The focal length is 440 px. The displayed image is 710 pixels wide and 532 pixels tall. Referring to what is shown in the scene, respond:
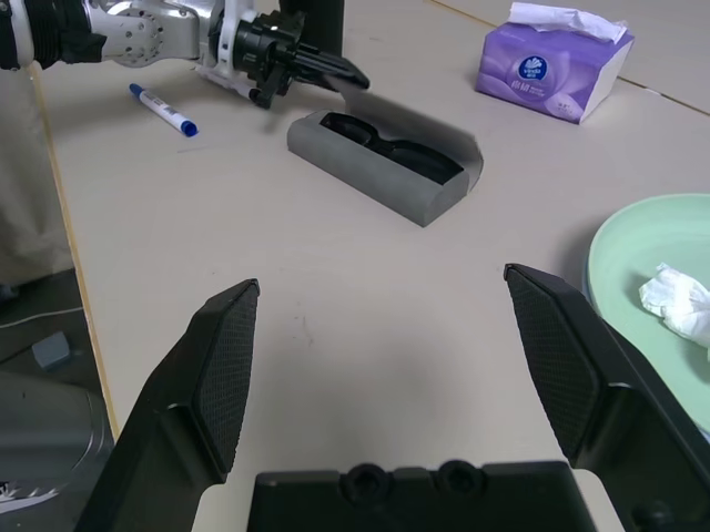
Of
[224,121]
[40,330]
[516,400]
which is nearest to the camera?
[516,400]

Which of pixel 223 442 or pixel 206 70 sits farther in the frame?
pixel 206 70

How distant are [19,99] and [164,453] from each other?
1.330 meters

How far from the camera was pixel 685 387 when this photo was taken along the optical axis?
226mm

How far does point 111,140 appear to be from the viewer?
40.9 centimetres

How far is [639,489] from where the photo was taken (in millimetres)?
76

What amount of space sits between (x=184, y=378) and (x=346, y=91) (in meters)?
0.365

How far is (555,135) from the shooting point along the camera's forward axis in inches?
16.58

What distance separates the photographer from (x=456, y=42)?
58.9 centimetres

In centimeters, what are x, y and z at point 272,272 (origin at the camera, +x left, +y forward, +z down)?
(5.2, 29.5, 0.4)

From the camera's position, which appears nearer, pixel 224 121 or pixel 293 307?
pixel 293 307

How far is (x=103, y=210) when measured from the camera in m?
0.339

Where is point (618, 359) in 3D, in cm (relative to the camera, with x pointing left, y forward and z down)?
(-5.2, 8.3, 1.8)

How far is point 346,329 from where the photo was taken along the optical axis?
26.3 cm

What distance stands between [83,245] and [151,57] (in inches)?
7.25

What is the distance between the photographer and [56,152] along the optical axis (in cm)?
39.5

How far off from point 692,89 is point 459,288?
0.431 metres

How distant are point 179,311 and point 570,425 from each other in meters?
0.237

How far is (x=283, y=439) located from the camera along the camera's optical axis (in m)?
0.216

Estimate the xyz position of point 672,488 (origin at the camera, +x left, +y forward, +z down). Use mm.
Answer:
(-51, 68, 35)

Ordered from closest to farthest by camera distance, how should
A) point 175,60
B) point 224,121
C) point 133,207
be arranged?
point 133,207 < point 224,121 < point 175,60

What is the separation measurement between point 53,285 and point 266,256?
1.248 m
